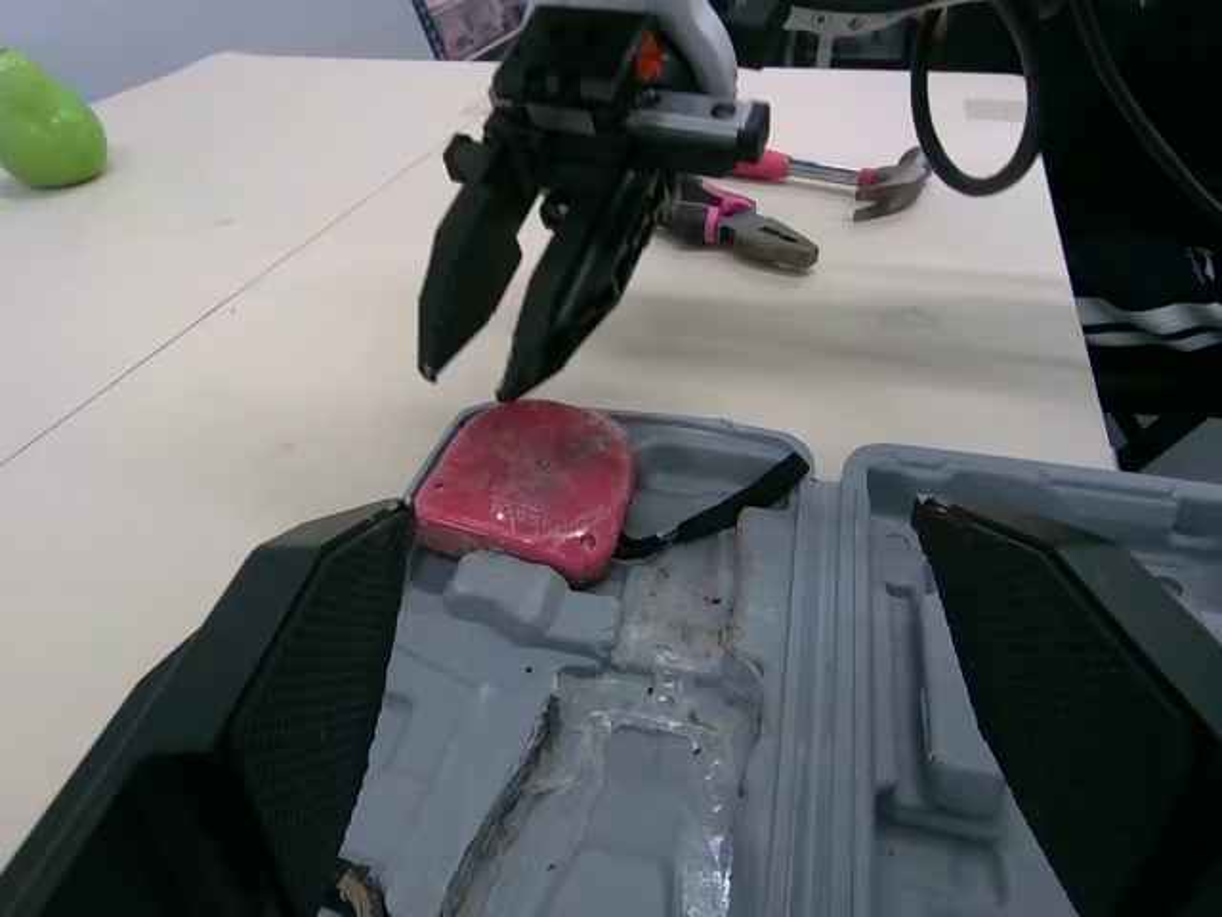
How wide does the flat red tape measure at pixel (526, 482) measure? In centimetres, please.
6.1 centimetres
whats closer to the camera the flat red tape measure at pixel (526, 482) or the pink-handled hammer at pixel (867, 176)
The flat red tape measure
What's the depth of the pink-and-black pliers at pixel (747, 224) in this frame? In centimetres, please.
37.6 centimetres
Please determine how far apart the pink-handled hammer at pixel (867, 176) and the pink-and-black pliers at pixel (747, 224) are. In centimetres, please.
9.4 centimetres
